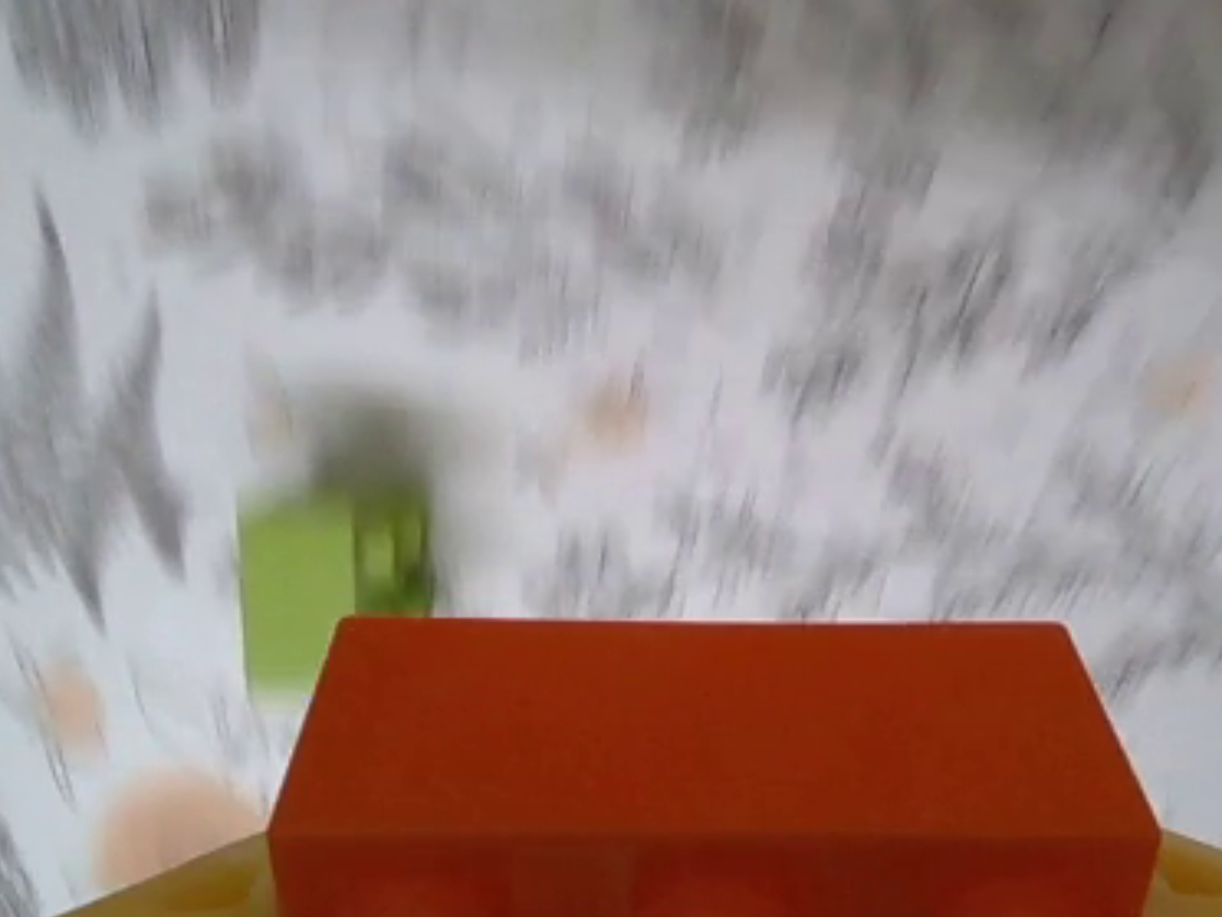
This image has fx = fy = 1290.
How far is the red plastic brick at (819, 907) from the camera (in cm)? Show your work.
Actual span ≈ 4.8 cm
Endpoints: (280, 907), (1141, 907)
Span in the image = 1141 - 280 = 861 px
Distance from the camera = focal length × actual span / span in the image = 1290 × 4.8 / 861 = 7.2 cm
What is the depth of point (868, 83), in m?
0.220
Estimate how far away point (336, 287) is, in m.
0.231
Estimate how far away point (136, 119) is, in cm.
23.0
